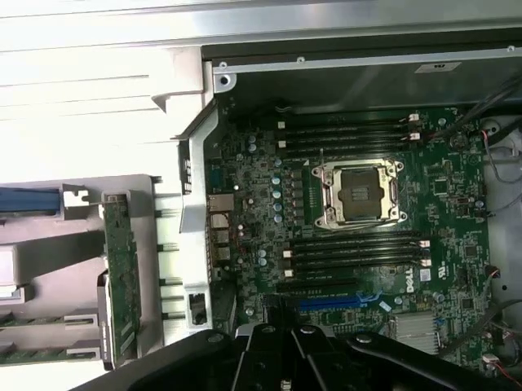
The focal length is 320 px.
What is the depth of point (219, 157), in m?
0.34
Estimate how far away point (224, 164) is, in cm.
35.4
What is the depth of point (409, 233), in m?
0.35
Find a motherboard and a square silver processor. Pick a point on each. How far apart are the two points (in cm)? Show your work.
Motherboard: at (351, 215), depth ≈ 35.2 cm
Square silver processor: at (360, 187), depth ≈ 35.2 cm
Difference across the image ≈ 3.2 cm
Depth difference = 35.2 - 35.2 = 0.0 cm
Straight-line distance = √(difference across the image² + depth difference²) = √(3.2² + 0.0²) = 3.2 cm
